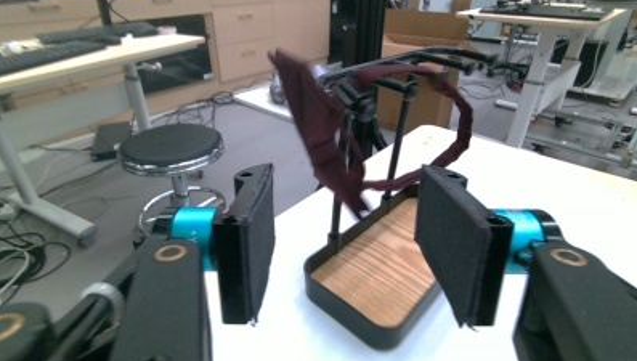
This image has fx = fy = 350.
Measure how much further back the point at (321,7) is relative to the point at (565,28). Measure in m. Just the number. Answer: 1.55
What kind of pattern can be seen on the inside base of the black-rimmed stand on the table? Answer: Wood grain
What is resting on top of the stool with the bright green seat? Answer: Nothing; the stool's seat is black.
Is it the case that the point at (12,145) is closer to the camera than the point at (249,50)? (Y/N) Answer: Y.
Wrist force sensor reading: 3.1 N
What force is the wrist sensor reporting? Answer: 3.1 N
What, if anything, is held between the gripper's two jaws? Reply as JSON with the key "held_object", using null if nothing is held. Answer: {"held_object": null}
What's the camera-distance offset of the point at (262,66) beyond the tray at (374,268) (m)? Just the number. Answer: 2.53
